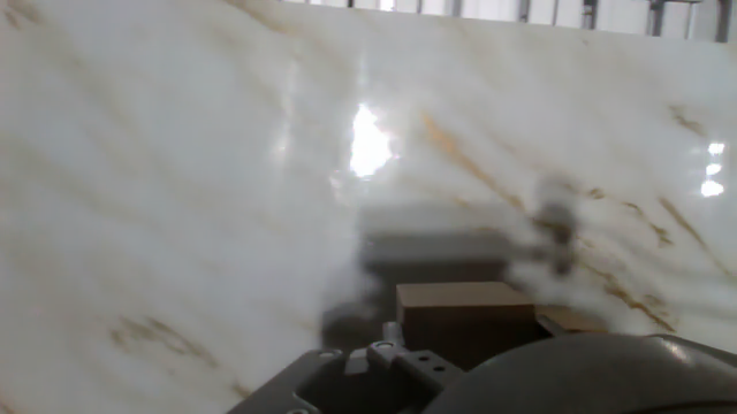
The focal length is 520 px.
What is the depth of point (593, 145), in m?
0.349
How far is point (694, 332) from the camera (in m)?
0.355
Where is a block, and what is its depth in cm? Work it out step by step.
Pixel: (465, 311)
Opposite edges: (400, 327), (536, 322)
Apparent span = √((536 - 400)² + (327 - 322)²) = 136 px
Actual span ≈ 4.7 cm
Distance = focal length × actual span / apparent span = 520 × 4.7 / 136 = 18.0 cm
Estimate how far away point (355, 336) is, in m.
0.351
